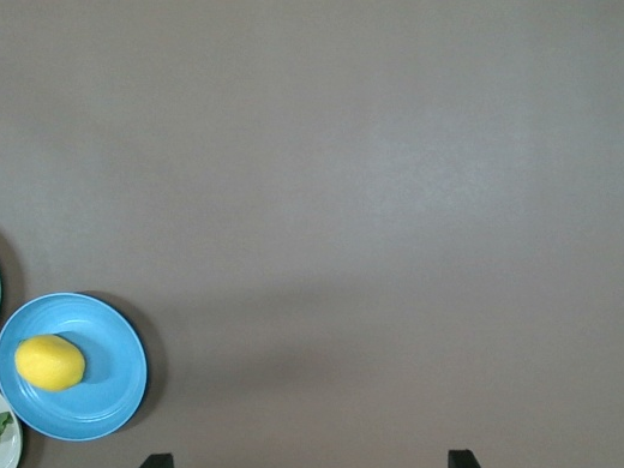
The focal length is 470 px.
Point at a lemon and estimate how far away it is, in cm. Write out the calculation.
Location: (48, 361)
Opposite edges: (49, 335), (49, 390)
Size in the image = 390 − 335 = 55 px
Actual size ≈ 6.7 cm
Distance = focal length × actual size / size in the image = 470 × 6.7 / 55 = 57.3 cm
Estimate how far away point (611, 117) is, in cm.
56.1
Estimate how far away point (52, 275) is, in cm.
60.0
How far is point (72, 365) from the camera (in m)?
0.56
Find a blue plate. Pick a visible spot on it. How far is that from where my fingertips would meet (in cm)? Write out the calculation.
Where the fingertips would meet: at (313, 457), depth ≈ 16.4 cm
Blue plate: at (85, 412), depth ≈ 61.1 cm
Forward = object depth − fingertip depth = 61.1 − 16.4 = 44.7 cm
Right of the fingertips ≈ -33.1 cm
Down from the fingertips ≈ 10.4 cm
Straight-line distance = √(forward² + right² + down²) = √(44.7² + (-33.1)² + 10.4²) = 56.6 cm
